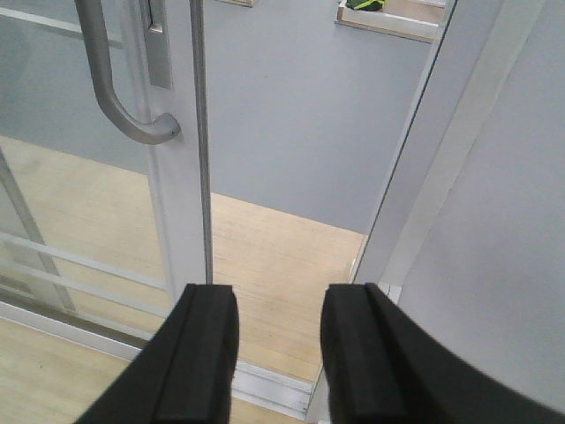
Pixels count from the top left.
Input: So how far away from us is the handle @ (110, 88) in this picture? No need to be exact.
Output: ~45 cm
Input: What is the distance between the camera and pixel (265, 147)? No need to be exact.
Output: ~172 cm
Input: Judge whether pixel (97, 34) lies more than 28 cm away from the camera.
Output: Yes
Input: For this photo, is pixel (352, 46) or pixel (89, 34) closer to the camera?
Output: Pixel (89, 34)
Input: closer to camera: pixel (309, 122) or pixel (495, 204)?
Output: Pixel (495, 204)
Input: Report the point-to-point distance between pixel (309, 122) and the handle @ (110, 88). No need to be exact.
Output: ~146 cm
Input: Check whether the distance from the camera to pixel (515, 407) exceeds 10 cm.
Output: No
